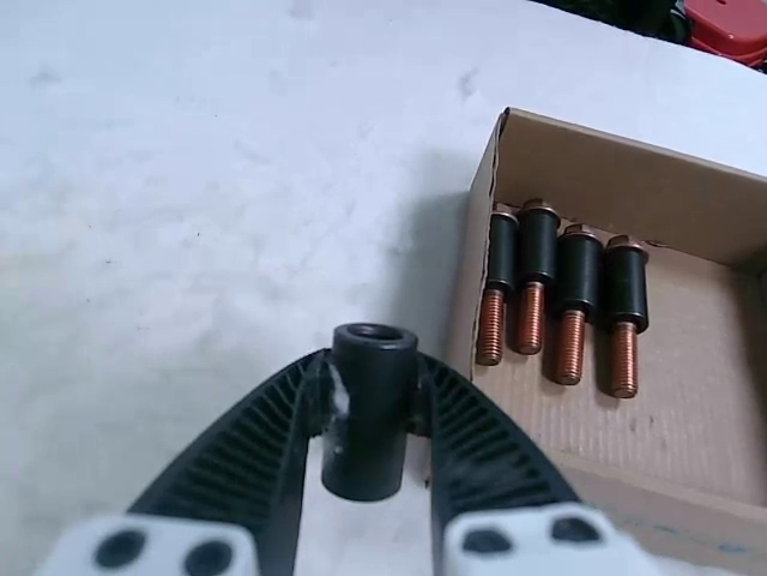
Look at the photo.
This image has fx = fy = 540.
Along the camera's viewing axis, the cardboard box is 23 cm out.
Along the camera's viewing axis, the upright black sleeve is 12 cm out.
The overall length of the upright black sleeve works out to 4 cm.
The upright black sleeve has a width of 2 cm.
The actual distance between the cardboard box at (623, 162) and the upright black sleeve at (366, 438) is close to 18 cm.
